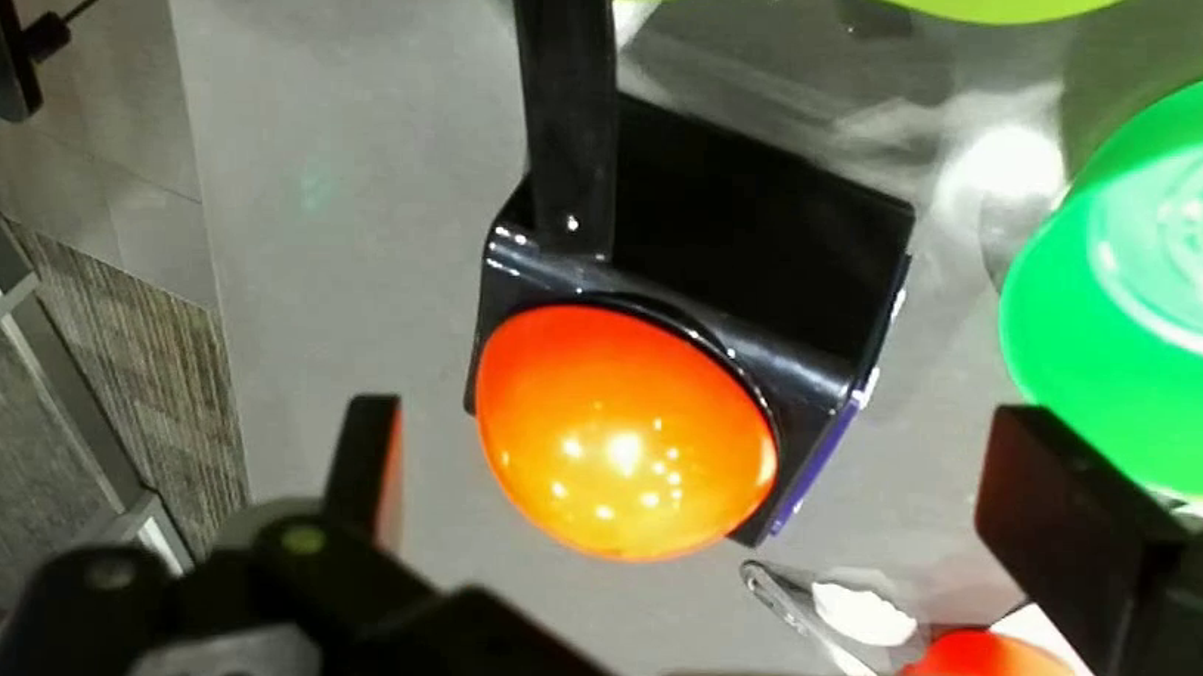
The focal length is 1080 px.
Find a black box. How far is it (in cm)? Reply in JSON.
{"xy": [775, 225], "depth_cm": 30.5}
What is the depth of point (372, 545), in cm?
11.5
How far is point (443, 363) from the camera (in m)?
0.484
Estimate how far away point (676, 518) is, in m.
0.291
